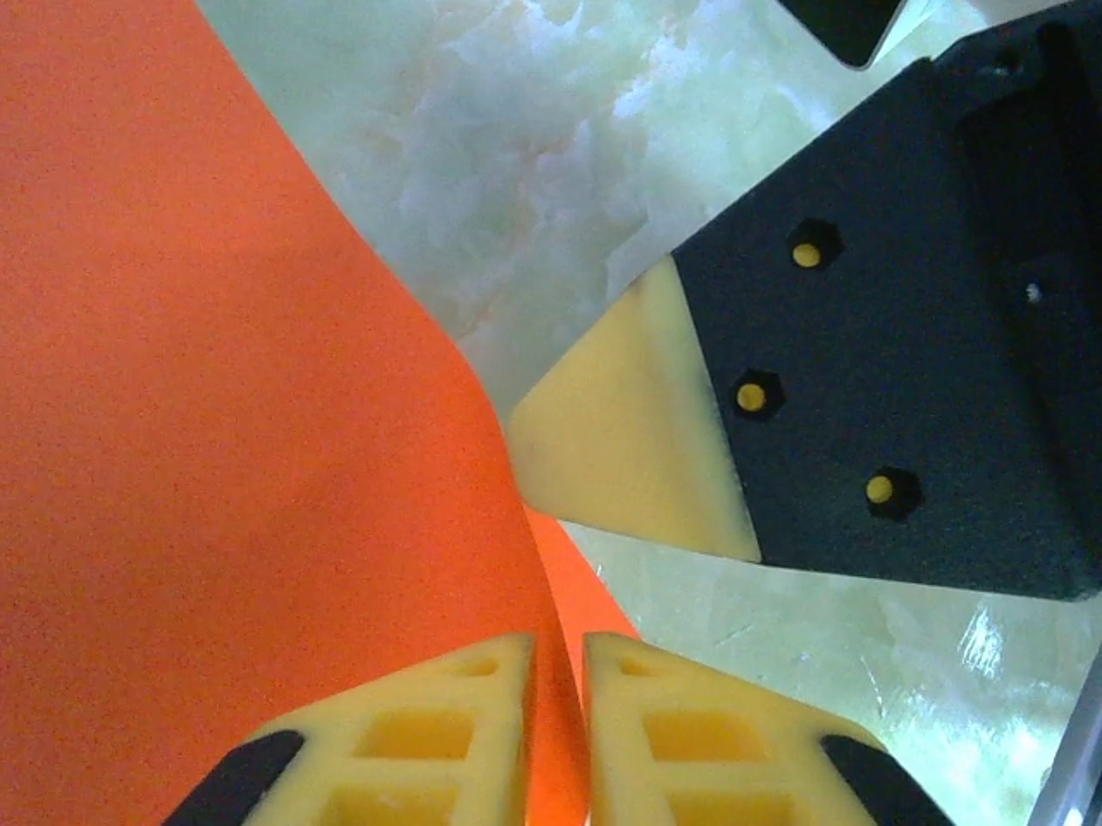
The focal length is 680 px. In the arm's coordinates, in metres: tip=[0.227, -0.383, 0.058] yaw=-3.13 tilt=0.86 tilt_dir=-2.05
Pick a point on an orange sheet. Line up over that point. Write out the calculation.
Orange sheet: at (262, 511)
Spot straight below the gripper: (458, 607)
Gap right in the picture ≈ -0.036 m
Gap up in the picture ≈ 0.016 m
Picture right, in the arm's axes = (cos(yaw), sin(yaw)) = (cos(-3.13), sin(-3.13)) = (-1.000, -0.012)
Picture up, in the arm's axes = (-sin(yaw), cos(yaw)) = (0.012, -1.000)
Move = gap right * picture right + gap up * picture up = -0.036 * (-1.000, -0.012) + 0.016 * (0.012, -1.000) = (0.036, -0.016) m
Target = tip + move = (0.227, -0.383) + (0.036, -0.016) = (0.263, -0.399) m
Length of the move = sqrt(0.036^2 + (-0.016)^2) = 0.039 m
Lined up before the move (within 0.02 m)? 0.039 >= 0.02, so no
